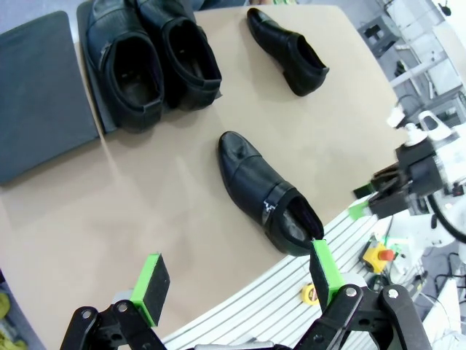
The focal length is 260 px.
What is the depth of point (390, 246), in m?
0.778
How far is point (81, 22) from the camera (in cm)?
33.4
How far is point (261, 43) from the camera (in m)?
0.596
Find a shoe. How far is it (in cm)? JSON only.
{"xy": [256, 189], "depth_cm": 45.2}
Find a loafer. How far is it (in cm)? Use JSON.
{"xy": [124, 58], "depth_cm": 32.9}
